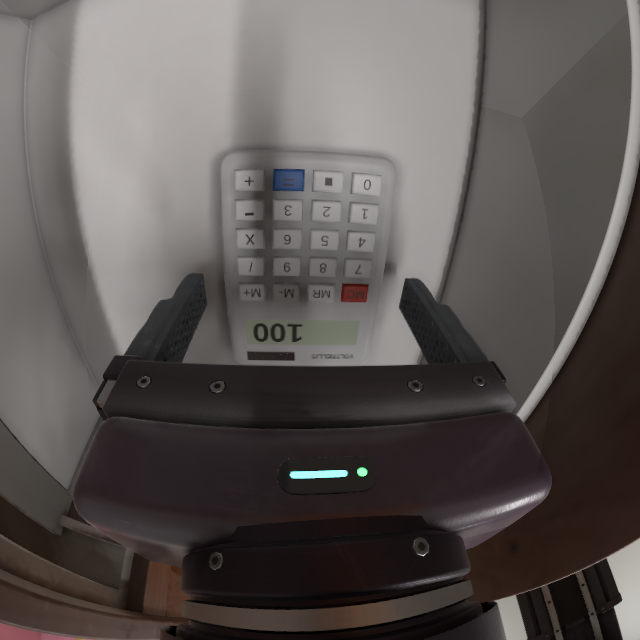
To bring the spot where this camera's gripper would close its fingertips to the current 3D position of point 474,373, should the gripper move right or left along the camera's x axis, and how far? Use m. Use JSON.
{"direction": "right", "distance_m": 0.054}

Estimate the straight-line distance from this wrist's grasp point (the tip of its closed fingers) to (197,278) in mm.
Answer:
58

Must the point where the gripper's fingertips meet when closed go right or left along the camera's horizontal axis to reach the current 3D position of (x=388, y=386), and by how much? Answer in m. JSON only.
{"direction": "right", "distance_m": 0.026}

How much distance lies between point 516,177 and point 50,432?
1.214 ft

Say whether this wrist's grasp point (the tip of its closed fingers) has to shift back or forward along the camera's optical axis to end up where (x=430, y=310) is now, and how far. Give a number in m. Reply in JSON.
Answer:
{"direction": "back", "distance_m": 0.029}

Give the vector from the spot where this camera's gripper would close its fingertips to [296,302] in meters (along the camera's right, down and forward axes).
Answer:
(-0.007, 0.005, 0.026)

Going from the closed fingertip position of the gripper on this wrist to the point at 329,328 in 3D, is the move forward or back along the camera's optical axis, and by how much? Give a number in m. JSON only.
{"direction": "forward", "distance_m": 0.038}

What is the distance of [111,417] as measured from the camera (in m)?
0.06

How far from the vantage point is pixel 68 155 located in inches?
5.10

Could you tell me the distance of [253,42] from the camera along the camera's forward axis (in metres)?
0.11

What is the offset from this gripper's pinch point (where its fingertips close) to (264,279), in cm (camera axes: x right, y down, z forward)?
(-2.6, -0.8, 1.7)

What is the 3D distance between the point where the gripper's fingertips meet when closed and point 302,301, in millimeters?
27

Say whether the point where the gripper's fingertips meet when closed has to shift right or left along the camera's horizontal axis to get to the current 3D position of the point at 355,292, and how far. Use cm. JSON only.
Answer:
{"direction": "right", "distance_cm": 3.0}

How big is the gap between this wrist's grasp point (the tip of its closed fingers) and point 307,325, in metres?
0.04

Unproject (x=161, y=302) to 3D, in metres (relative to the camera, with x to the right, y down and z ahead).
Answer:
(-0.072, -0.008, 0.123)

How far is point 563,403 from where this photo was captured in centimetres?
10.4

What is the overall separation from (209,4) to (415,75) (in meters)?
0.13

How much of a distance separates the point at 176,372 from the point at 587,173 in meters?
0.16

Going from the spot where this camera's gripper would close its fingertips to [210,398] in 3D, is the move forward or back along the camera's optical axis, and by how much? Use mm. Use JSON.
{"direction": "back", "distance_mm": 97}

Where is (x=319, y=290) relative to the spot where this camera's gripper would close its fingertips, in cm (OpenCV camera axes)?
(0.8, -0.2, 2.0)
